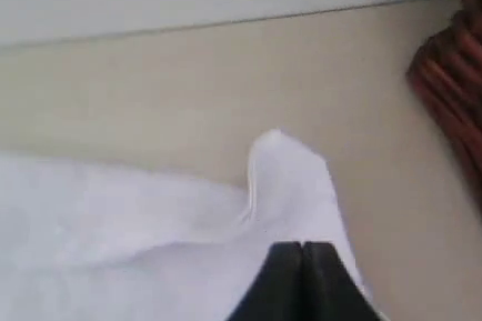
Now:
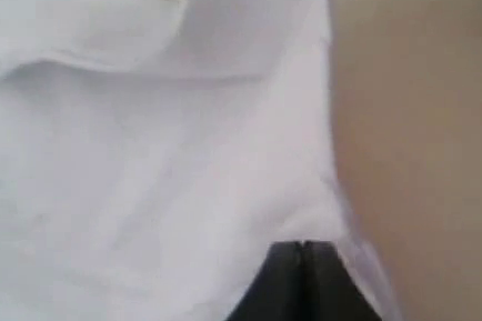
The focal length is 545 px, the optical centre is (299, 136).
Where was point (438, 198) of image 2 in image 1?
[381, 266]
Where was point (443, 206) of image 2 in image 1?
[385, 270]
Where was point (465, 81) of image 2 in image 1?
[378, 188]
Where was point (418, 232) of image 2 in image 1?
[375, 291]
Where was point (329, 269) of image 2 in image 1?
on the gripper
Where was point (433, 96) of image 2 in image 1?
[363, 201]
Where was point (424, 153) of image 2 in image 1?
[367, 240]
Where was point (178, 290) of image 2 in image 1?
out of view
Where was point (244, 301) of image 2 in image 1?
on the gripper
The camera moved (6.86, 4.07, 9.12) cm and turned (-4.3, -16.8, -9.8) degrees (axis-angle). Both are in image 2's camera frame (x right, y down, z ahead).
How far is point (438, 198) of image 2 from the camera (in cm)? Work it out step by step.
In image 1: (381, 266)
Lens distortion: small
Corrected for the turn = (381, 266) rotated by (4.3, 16.8, 9.8) degrees = (531, 260)
Disparity in x = 531 − 438 = 93 px
Pixels from centre = 531 − 299 = 232 px
Depth = (focal length × move right − pixels from centre × move ahead) / disparity = (545 × 6.86 − 232 × 9.12) / 93 = (3738.7 − 2115.84) / 93 = 1622.86 / 93 = 17.5 cm
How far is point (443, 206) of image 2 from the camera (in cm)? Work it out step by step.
In image 1: (385, 270)
Lens distortion: small
Corrected for the turn = (385, 270) rotated by (4.3, 16.8, 9.8) degrees = (535, 265)
Disparity in x = 535 − 443 = 92 px
Pixels from centre = 535 − 299 = 236 px
Depth = (focal length × move right − pixels from centre × move ahead) / disparity = (545 × 6.86 − 236 × 9.12) / 92 = (3738.7 − 2152.32) / 92 = 1586.38 / 92 = 17.2 cm
